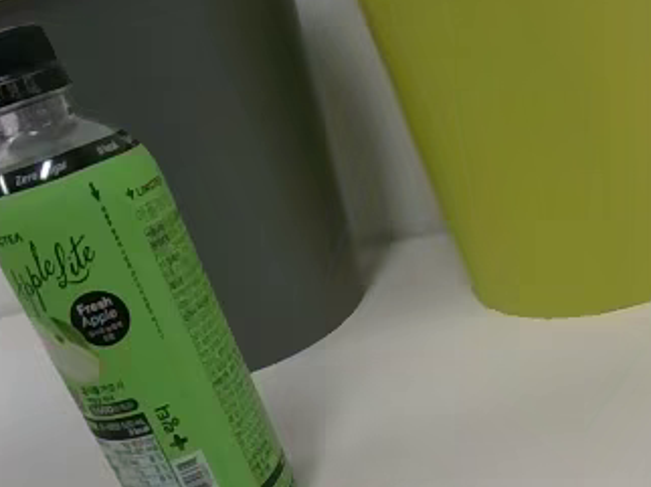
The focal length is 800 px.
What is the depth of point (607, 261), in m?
0.407
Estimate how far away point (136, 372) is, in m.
0.272
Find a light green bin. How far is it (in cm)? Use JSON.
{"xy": [567, 49], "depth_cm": 35.6}
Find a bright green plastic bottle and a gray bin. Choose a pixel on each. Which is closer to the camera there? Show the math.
Bright green plastic bottle: pixel (130, 340), depth: about 26.8 cm
Gray bin: pixel (203, 150), depth: about 41.7 cm
Depths: 26.8 < 41.7
Closer: bright green plastic bottle
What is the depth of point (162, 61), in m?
0.390
